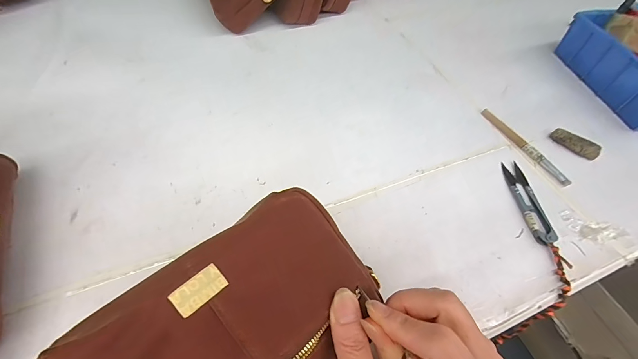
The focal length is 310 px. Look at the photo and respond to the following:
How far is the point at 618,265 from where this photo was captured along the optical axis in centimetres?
29.6

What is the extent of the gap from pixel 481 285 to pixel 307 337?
0.584 feet

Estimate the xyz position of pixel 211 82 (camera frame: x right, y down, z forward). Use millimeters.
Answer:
(-144, -130, 419)

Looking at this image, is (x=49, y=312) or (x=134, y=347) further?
(x=49, y=312)

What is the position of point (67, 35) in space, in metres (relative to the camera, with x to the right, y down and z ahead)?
(-0.377, -0.216, 0.470)

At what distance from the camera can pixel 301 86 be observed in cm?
42.5

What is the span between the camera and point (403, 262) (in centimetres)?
29.0

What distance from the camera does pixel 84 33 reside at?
47.3 cm

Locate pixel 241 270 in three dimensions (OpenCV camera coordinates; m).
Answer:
(-0.045, 0.053, 0.182)

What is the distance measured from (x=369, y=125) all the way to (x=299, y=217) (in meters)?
0.214

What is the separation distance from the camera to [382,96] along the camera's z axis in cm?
42.1

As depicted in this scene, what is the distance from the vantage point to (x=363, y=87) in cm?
43.1

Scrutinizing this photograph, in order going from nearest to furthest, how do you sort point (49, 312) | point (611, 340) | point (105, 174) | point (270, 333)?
point (270, 333), point (49, 312), point (105, 174), point (611, 340)

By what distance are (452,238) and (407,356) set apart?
15.8 centimetres

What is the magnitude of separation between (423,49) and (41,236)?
1.783ft

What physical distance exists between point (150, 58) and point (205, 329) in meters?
0.419

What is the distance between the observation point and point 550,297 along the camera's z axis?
27.6 cm

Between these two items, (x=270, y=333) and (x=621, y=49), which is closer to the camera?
(x=270, y=333)

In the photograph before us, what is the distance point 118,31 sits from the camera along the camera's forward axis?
0.477 m

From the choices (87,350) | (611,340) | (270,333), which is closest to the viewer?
(87,350)

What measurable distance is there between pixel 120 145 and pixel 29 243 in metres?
0.124

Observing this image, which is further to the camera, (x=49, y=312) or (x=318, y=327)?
(x=49, y=312)

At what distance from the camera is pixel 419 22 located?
0.566m
